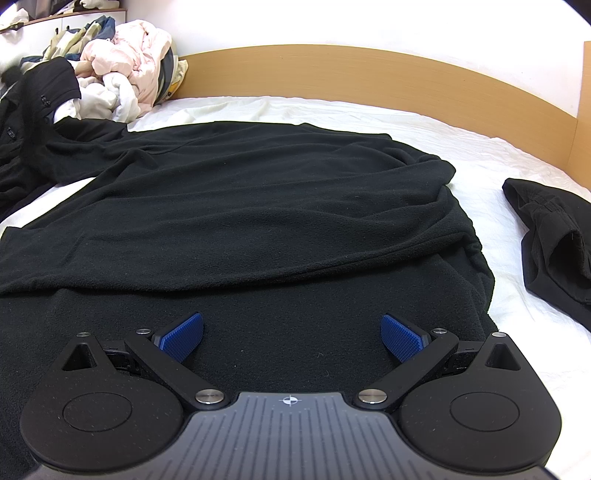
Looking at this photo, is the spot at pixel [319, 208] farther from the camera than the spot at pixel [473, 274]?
Yes
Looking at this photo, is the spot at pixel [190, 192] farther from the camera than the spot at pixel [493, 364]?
Yes
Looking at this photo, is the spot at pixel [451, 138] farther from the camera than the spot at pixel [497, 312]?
Yes
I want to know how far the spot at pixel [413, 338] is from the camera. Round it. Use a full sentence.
The distance from the camera to the spot at pixel [413, 338] is 10 cm.
